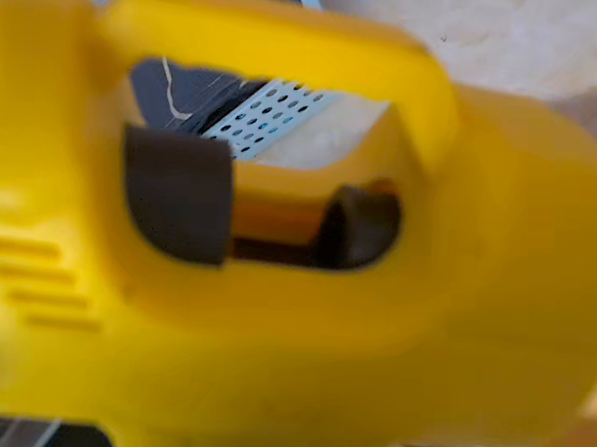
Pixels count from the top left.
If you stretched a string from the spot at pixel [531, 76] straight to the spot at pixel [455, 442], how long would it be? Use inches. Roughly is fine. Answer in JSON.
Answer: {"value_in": 14}
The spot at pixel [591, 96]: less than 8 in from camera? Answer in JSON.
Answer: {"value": false}
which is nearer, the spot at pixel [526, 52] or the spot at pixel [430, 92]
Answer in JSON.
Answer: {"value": "spot at pixel [430, 92]"}
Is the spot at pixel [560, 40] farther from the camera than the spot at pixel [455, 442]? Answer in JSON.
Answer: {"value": true}
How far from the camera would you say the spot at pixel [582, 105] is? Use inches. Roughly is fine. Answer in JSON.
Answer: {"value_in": 14}
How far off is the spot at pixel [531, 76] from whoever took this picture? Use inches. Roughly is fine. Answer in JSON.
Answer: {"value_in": 15}
